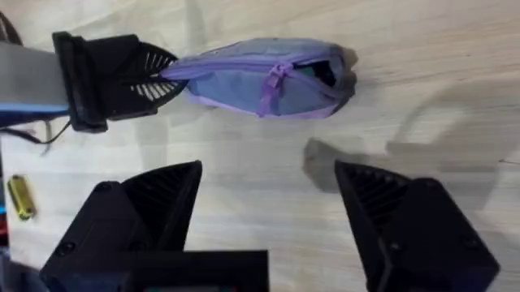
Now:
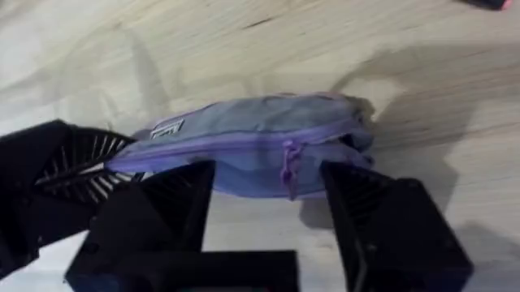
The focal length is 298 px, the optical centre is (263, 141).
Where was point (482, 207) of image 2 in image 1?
[423, 133]
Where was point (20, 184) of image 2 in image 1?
[105, 74]
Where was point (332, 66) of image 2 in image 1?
[331, 22]
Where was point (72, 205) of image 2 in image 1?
[135, 95]
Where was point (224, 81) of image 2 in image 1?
[251, 29]
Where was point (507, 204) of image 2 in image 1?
[441, 132]
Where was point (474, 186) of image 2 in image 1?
[420, 117]
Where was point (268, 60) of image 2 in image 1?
[285, 14]
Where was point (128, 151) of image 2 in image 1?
[176, 65]
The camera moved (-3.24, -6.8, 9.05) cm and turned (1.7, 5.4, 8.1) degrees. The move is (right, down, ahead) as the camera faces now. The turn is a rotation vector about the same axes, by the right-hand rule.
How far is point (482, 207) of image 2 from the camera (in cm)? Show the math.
In image 1: (423, 133)
Lens distortion: small
With the camera's turn undone = (423, 133) rotated by (-1.7, -5.4, -8.1) degrees = (386, 122)
Disparity in x = 386 − 482 = -96 px
Pixels from centre = 386 − 263 = 123 px
Depth = (focal length × move right − pixels from centre × move ahead) / disparity = (298 × (-3.24) − 123 × 9.05) / (-96) = (-965.52 − 1113.15) / (-96) = -2078.67 / (-96) = 21.7 cm
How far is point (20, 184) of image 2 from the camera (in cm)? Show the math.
In image 1: (105, 74)
Lens distortion: small
With the camera's turn undone = (105, 74) rotated by (-1.7, -5.4, -8.1) degrees = (60, 106)
Disparity in y = 106 − 184 = -78 px
Pixels from centre = 106 − 141 = -35 px
Depth = (focal length × move down − pixels from centre × move ahead) / disparity = (298 × (-6.8) − (-35) × 9.05) / (-78) = (-2026.4 − (-316.75)) / (-78) = -1709.65 / (-78) = 21.9 cm
